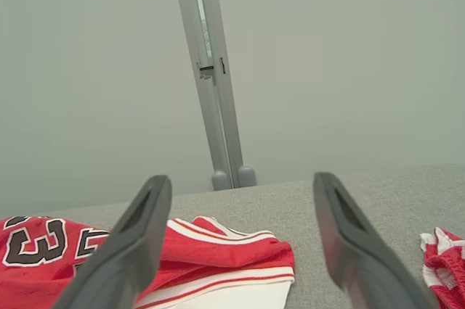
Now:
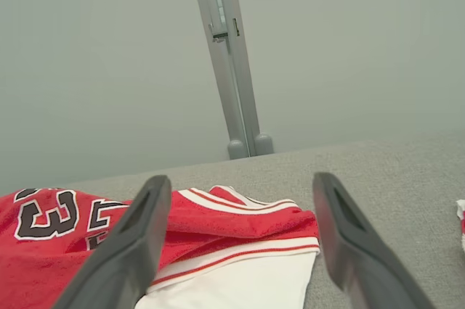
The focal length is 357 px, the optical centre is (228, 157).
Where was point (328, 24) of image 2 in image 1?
[307, 65]
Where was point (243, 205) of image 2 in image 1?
[223, 235]
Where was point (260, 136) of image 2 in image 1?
[243, 167]
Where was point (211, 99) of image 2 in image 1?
[197, 131]
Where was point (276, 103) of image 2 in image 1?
[259, 137]
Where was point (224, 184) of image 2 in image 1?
[206, 215]
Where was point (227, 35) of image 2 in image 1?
[213, 70]
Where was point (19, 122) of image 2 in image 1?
[6, 149]
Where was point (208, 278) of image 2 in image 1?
[189, 306]
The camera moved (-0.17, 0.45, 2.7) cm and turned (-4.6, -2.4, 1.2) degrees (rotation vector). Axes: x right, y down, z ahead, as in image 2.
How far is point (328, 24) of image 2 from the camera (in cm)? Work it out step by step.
In image 1: (307, 65)
Lens distortion: small
With the camera's turn undone = (307, 65) rotated by (4.6, 2.4, -1.2) degrees = (323, 31)
Parallax in y = 31 - 24 = 7 px, too small to triangulate
Estimated depth: about 63.2 cm
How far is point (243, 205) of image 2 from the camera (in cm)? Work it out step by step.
In image 1: (223, 235)
Lens distortion: small
With the camera's turn undone = (223, 235) rotated by (4.6, 2.4, -1.2) degrees = (239, 205)
Parallax in x = 239 - 243 = -4 px, too small to triangulate
Estimated depth: about 38.1 cm
